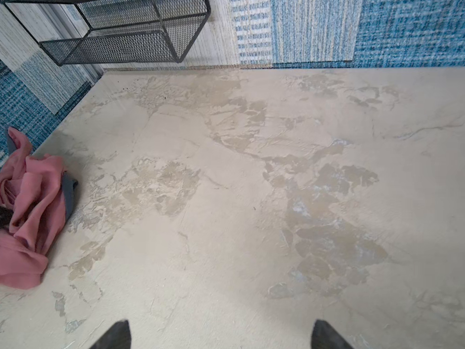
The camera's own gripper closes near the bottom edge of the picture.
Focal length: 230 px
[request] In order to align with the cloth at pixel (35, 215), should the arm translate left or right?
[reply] left
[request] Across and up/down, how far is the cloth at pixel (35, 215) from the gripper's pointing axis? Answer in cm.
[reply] left 24.8 centimetres, down 6.9 centimetres
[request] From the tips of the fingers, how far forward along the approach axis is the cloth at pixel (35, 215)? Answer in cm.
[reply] 21.9 centimetres
